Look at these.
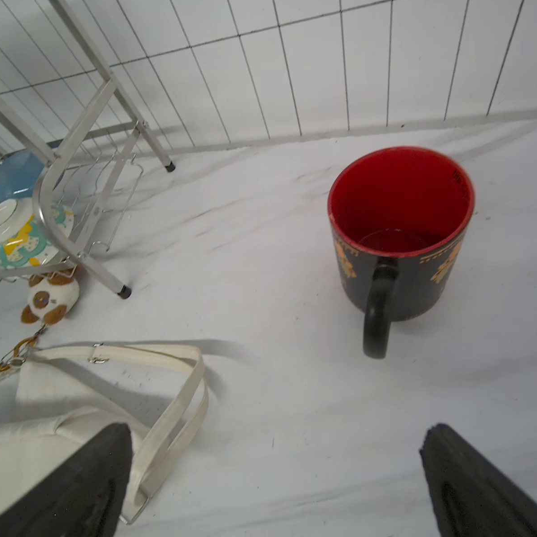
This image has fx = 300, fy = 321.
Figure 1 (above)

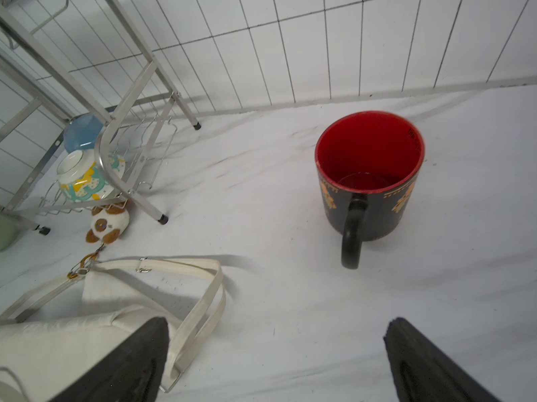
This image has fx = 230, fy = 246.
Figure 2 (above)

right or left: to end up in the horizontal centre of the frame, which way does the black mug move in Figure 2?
left
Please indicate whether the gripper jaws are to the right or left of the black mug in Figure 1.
left
